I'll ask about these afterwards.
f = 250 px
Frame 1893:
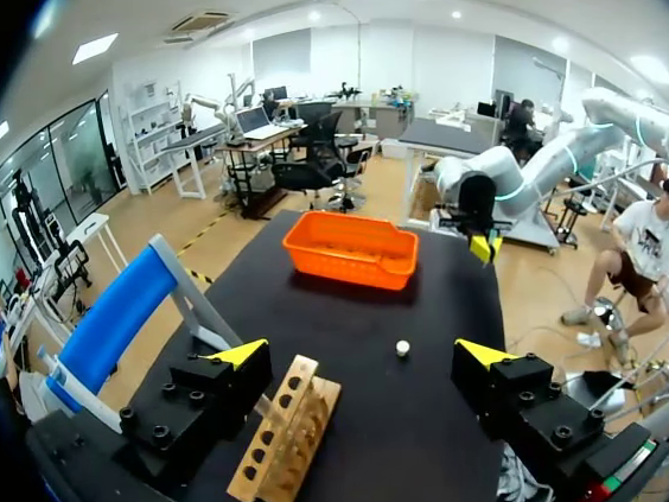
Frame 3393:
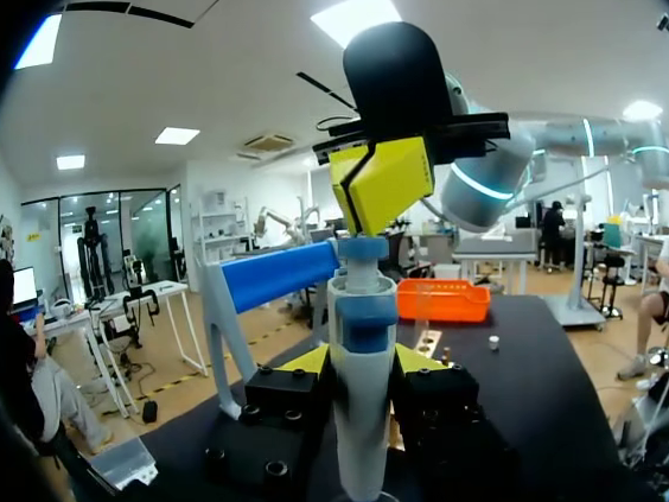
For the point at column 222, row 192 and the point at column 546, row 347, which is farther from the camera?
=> Between the point at column 222, row 192 and the point at column 546, row 347, the one lying at greater depth is the point at column 222, row 192.
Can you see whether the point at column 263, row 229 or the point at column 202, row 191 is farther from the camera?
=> Between the point at column 263, row 229 and the point at column 202, row 191, the one lying at greater depth is the point at column 202, row 191.
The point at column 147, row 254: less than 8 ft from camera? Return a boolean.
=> False
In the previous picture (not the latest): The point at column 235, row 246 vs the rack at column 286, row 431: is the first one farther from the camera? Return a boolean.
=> True
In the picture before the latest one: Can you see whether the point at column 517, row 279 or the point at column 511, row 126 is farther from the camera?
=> In terms of distance to the camera, between the point at column 517, row 279 and the point at column 511, row 126 the larger belongs to the point at column 511, row 126.
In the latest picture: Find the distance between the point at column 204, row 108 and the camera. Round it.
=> From the lens, the point at column 204, row 108 is about 8 ft away.
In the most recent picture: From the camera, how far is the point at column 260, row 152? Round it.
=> The point at column 260, row 152 is at a depth of 15 ft.
